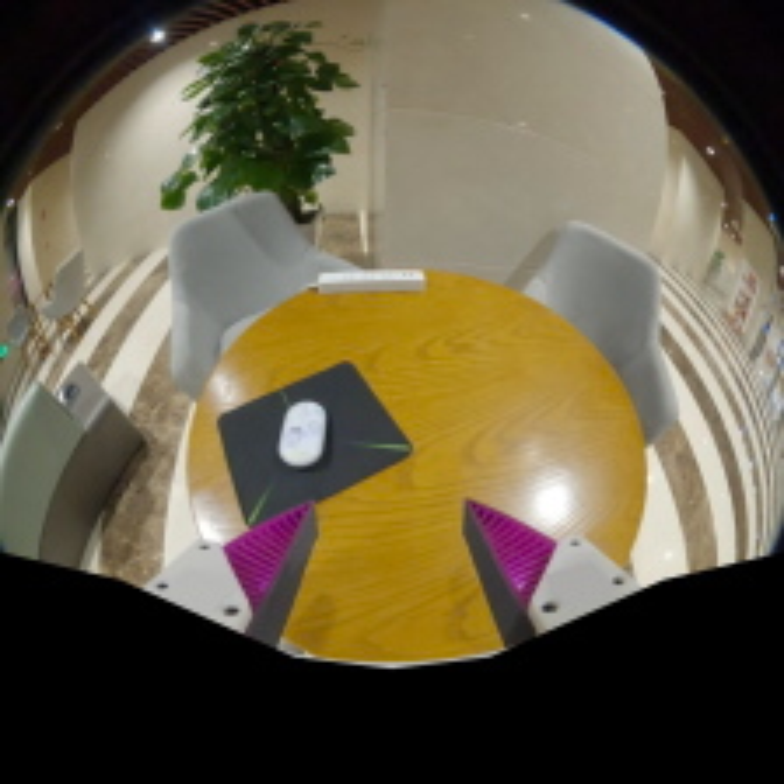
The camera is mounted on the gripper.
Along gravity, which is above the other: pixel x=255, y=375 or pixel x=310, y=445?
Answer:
pixel x=310, y=445
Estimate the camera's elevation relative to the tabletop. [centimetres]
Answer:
37.4
